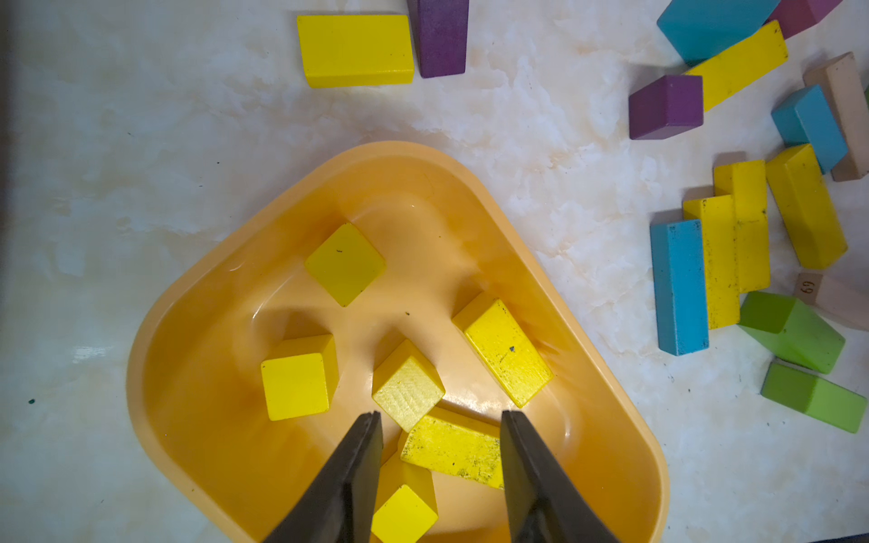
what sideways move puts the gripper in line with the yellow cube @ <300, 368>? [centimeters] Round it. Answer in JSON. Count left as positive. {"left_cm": 7}
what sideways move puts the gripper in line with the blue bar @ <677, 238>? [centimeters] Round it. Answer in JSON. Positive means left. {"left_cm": -17}
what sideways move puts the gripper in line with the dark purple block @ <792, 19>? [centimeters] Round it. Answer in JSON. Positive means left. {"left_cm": -25}
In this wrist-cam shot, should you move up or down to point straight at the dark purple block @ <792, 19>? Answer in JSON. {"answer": "up"}
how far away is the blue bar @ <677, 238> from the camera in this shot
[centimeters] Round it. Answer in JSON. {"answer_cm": 21}
